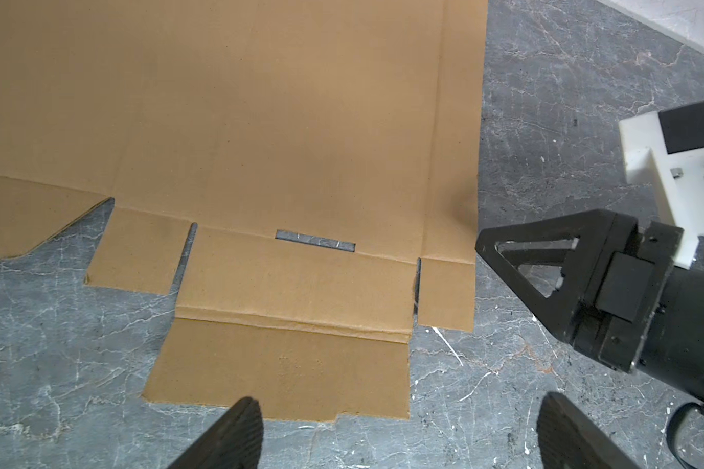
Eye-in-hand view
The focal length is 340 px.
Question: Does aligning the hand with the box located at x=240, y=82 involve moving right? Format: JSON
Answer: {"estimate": false}

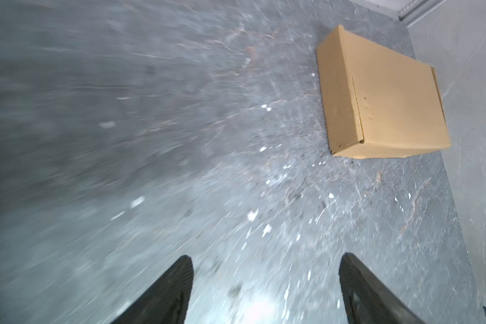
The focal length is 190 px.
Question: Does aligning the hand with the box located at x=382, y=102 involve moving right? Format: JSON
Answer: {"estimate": true}

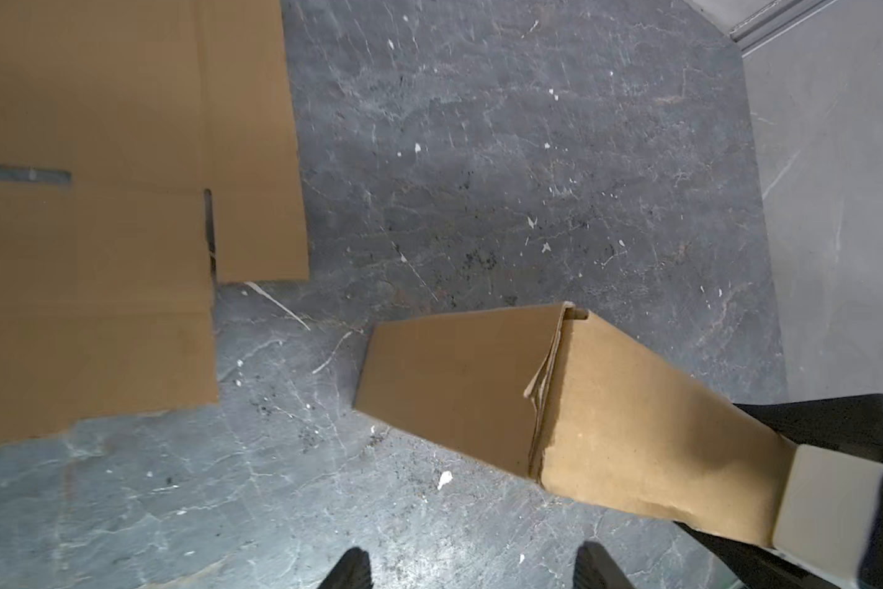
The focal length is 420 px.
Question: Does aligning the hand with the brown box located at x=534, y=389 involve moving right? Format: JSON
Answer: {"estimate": true}

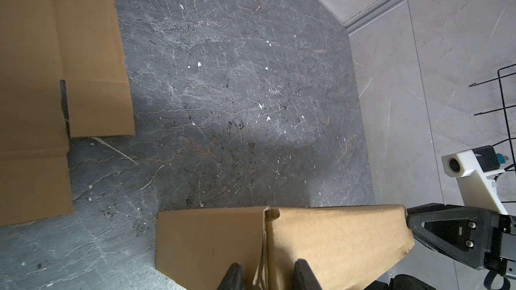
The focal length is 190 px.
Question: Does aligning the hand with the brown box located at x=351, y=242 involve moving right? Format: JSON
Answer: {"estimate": true}

